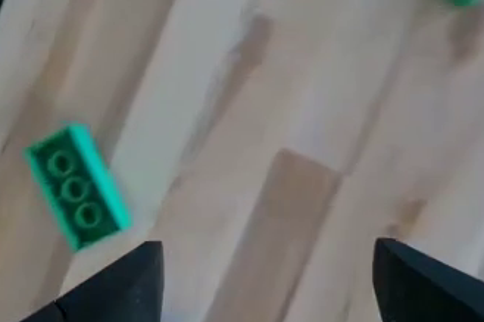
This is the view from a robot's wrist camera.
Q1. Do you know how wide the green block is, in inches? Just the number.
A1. 1.5

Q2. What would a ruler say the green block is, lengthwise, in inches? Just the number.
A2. 2.6

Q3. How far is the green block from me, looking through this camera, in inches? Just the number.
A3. 10.5

